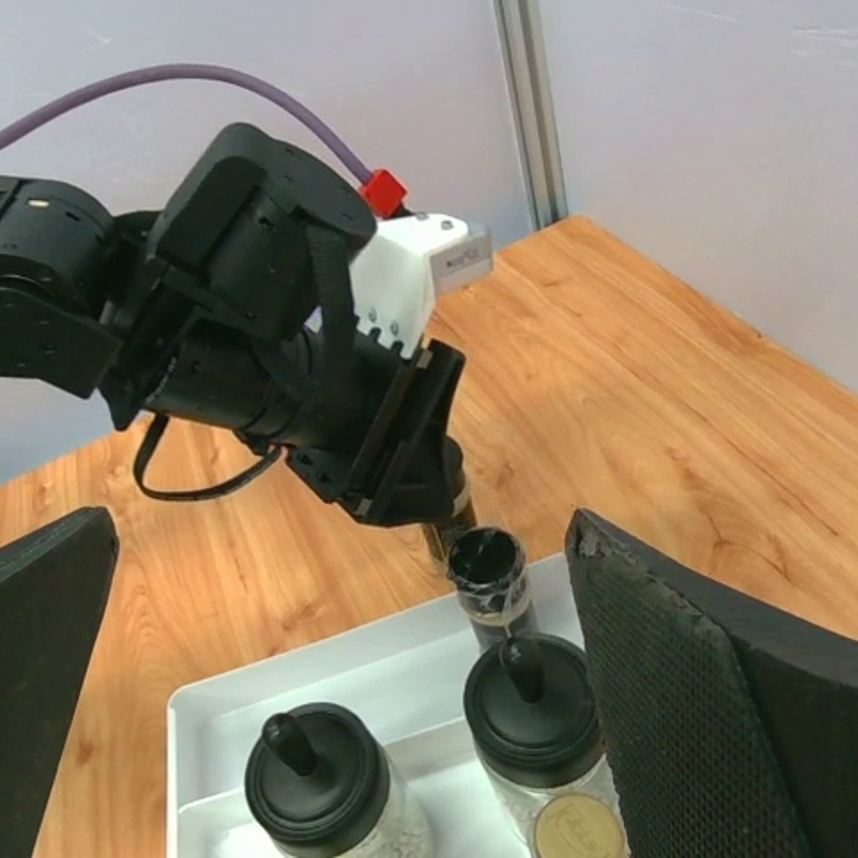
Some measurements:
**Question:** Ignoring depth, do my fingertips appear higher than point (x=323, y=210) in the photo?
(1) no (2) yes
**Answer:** (1) no

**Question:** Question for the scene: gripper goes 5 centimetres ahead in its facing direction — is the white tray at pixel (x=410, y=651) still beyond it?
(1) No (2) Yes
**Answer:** (2) Yes

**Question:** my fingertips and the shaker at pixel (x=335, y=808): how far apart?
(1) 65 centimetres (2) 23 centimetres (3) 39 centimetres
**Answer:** (2) 23 centimetres

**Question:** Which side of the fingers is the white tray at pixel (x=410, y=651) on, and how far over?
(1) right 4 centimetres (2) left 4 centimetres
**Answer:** (1) right 4 centimetres

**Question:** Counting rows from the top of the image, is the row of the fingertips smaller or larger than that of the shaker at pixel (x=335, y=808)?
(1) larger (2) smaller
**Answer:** (2) smaller

